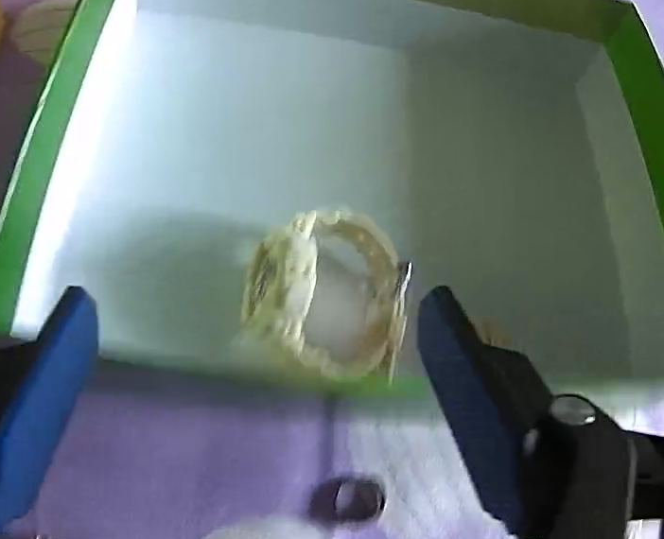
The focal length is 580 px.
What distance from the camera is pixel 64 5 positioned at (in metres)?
0.275

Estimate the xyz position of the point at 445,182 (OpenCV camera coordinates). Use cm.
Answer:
(5.6, -4.1, 28.1)

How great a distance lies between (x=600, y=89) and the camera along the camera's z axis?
0.307 meters

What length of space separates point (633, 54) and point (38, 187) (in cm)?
29.7

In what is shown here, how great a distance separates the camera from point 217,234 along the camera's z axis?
244 mm

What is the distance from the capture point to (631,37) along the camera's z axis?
0.273 meters

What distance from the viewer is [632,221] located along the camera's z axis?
27.8 centimetres

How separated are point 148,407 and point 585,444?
0.173m

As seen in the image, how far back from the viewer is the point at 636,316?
267mm

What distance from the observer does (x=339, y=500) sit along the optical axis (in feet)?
0.704

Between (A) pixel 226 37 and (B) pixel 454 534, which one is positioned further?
(A) pixel 226 37

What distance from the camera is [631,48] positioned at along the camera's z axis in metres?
0.275

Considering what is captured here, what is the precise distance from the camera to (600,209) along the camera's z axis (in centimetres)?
29.8

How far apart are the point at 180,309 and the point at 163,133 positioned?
86mm

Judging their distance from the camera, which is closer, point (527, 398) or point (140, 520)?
point (527, 398)

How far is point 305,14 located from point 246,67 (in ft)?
0.144

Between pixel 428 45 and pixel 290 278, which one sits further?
pixel 428 45

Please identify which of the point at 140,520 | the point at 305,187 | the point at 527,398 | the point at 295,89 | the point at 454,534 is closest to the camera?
the point at 527,398

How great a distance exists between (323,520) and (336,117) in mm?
187

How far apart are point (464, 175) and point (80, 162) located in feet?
0.603

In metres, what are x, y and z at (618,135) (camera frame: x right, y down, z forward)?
(0.161, -0.066, 0.290)

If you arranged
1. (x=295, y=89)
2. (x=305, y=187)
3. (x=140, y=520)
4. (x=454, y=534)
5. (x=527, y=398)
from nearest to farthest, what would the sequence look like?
(x=527, y=398), (x=140, y=520), (x=454, y=534), (x=305, y=187), (x=295, y=89)

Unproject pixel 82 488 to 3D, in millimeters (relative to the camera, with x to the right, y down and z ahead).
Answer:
(-88, 86, 193)
